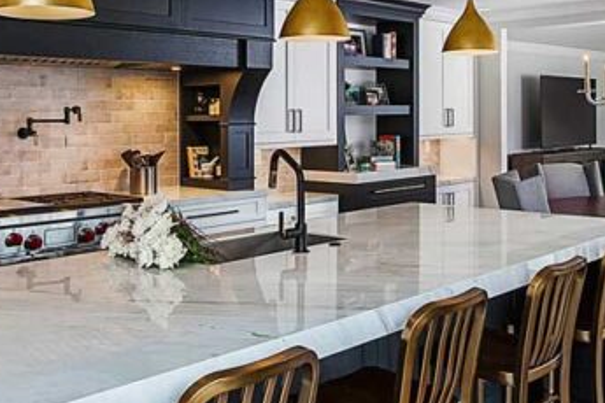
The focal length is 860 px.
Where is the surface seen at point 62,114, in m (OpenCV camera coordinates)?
(-1.38, -0.50, 4.85)

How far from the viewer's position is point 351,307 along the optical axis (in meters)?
2.18

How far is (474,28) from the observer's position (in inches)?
151

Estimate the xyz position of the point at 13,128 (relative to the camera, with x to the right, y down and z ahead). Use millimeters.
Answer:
(-1594, -403, 4615)

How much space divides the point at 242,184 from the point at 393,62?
2.10 meters

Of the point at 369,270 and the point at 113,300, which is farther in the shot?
the point at 369,270

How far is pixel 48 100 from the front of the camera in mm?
4779

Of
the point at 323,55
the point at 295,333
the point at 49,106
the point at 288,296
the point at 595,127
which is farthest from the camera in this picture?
the point at 595,127

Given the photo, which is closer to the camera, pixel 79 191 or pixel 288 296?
pixel 288 296

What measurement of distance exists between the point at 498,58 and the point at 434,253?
5420mm

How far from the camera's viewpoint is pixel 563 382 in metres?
2.97

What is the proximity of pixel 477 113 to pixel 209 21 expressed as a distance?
12.7 ft

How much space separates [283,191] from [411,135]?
139cm

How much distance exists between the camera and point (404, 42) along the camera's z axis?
7119 millimetres

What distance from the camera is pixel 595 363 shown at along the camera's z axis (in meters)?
3.18

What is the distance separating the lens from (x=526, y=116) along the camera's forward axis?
36.3 feet

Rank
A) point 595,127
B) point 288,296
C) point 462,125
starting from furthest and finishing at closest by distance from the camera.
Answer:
point 595,127 → point 462,125 → point 288,296

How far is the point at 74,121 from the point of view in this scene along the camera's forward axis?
4.91m

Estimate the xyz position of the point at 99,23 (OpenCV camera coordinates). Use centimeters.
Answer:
(-104, -91, 432)

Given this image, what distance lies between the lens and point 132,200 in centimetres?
450

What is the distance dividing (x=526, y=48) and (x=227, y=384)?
33.5ft

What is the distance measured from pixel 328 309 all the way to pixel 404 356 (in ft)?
0.76

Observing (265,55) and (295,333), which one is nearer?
(295,333)
